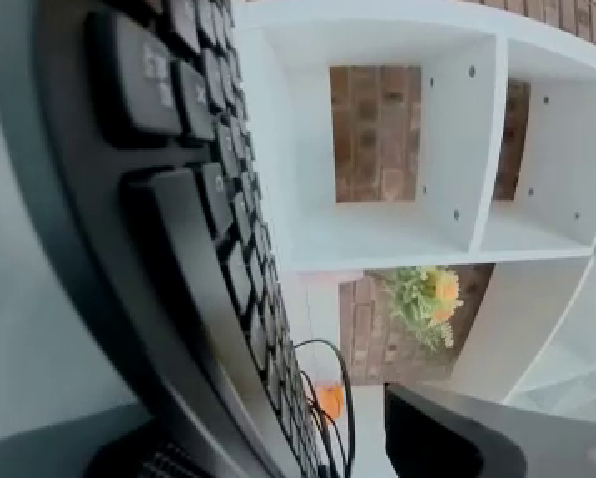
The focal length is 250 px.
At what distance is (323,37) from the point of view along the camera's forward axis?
250 mm

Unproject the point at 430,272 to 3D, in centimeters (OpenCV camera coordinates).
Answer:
(21.2, 5.1, 36.7)

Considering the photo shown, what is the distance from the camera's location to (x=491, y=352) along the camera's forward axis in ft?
1.764

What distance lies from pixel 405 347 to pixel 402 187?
608mm

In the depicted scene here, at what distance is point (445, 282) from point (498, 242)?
100 mm

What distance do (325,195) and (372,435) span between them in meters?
0.773

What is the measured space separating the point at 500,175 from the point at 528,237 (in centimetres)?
30.4

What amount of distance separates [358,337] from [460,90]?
77.1 centimetres

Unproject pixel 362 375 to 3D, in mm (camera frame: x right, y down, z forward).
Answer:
(262, 566, 924)

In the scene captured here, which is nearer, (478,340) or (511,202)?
(511,202)

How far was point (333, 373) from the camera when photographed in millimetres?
752

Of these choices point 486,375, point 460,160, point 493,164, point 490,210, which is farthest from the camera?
point 486,375

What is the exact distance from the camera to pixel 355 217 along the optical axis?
423 millimetres

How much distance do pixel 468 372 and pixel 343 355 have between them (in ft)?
1.473

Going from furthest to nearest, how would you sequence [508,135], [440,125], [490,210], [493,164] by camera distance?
[508,135] → [490,210] → [440,125] → [493,164]

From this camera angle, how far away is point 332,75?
475 mm

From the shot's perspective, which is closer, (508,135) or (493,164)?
(493,164)

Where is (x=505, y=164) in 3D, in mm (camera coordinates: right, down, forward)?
(505, -199, 499)

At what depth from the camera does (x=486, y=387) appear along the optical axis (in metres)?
0.537

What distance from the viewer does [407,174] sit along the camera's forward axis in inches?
21.59

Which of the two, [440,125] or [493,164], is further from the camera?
[440,125]

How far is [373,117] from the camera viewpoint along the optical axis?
503mm

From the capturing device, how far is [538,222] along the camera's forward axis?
13.43 inches
